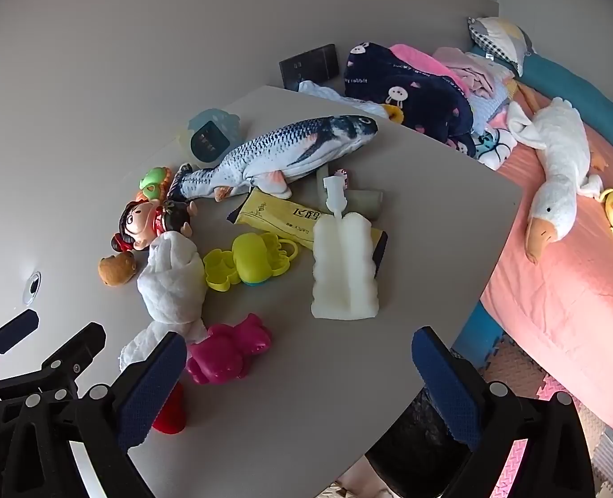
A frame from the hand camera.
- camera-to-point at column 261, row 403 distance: 18 centimeters
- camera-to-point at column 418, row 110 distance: 45 centimeters
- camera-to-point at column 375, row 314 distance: 19 centimeters
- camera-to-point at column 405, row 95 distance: 46 centimeters
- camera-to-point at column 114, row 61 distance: 26 centimeters
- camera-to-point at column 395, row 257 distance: 23 centimeters
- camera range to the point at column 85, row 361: 11 centimeters
